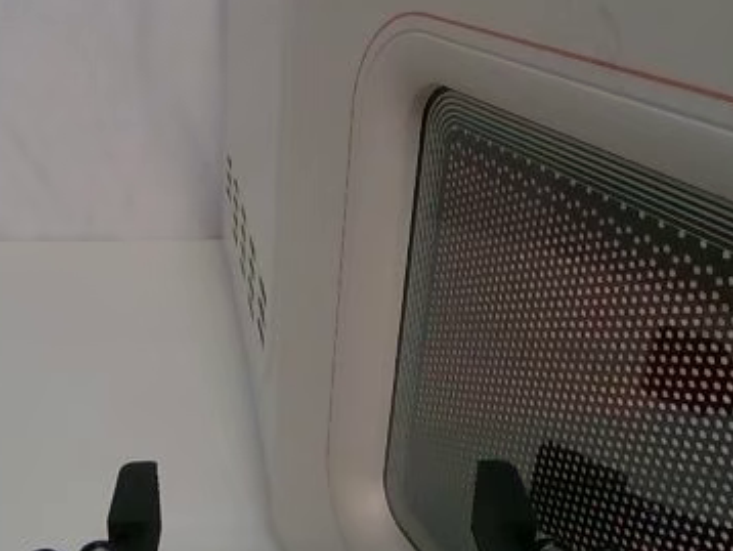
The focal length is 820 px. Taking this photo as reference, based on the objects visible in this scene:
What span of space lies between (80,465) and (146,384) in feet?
0.217

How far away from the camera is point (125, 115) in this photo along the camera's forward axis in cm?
51.9

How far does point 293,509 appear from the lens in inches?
11.57

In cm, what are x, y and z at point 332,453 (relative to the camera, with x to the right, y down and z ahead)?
(-1.2, 5.8, 27.4)

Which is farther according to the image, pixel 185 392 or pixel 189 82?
pixel 189 82

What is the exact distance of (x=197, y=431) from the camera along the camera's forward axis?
37.3 cm

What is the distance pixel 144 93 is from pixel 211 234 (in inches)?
4.43

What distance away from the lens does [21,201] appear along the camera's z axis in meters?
0.532

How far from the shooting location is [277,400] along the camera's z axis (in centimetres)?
28.2

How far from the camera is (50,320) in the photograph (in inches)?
17.68

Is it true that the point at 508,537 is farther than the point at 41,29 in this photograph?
No

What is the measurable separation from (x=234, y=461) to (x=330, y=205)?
0.538 feet

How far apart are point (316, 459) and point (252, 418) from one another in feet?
0.370

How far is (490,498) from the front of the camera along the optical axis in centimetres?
17.6

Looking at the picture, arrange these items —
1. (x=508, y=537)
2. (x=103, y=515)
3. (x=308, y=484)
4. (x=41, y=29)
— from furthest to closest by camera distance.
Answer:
(x=41, y=29) → (x=103, y=515) → (x=308, y=484) → (x=508, y=537)

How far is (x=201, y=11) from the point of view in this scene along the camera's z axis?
49.8 cm

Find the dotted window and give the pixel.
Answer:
(633,396)

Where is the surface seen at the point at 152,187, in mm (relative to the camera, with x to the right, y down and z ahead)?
(-148, -61, 548)
